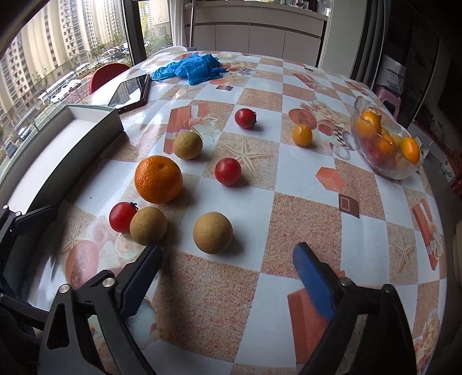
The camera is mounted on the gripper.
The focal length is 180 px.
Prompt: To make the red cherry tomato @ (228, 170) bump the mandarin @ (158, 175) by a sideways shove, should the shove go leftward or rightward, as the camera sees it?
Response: leftward

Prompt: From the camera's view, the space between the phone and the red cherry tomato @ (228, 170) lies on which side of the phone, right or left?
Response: right

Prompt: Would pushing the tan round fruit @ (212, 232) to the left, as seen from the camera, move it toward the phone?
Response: yes

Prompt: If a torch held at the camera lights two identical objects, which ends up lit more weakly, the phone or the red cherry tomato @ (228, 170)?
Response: the phone

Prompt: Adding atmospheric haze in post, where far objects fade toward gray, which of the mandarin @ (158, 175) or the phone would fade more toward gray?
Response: the phone

